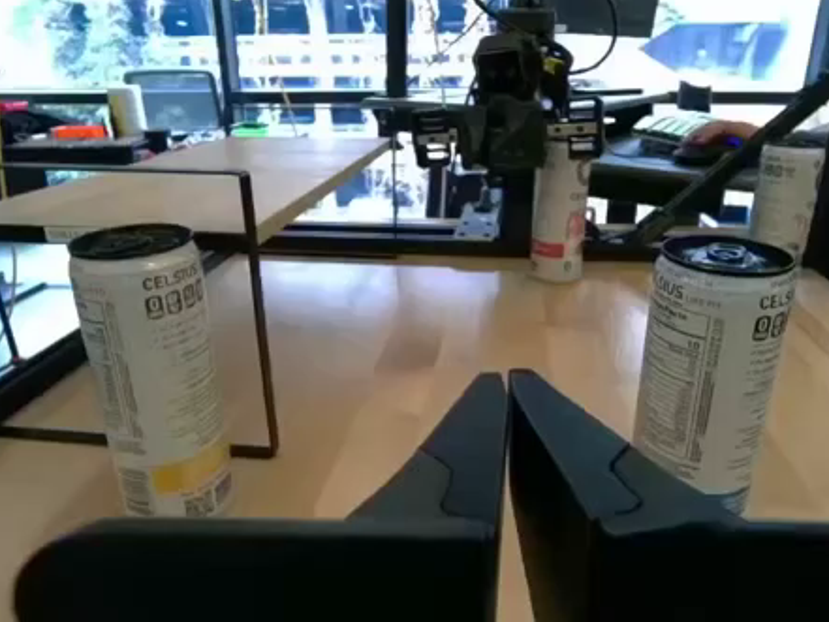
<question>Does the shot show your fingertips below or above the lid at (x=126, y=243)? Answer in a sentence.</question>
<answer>The fingertips appear below the lid at (x=126, y=243) in the shot.</answer>
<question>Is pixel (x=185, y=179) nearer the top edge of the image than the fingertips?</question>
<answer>Yes.</answer>
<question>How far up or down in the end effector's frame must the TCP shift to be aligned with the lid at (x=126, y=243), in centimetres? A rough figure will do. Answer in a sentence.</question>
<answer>In the gripper frame, the vertical correction needed to align with the lid at (x=126, y=243) is 2 cm down.</answer>
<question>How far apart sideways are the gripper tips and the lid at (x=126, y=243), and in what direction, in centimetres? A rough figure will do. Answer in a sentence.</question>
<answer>In the left-right direction, the lid at (x=126, y=243) is displaced from the claw by 16 cm to the left.</answer>
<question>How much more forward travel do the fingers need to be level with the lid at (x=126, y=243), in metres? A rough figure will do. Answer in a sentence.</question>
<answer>The forward offset of the lid at (x=126, y=243) from the gripper's fingertips along the tool axis is 0.18 m.</answer>
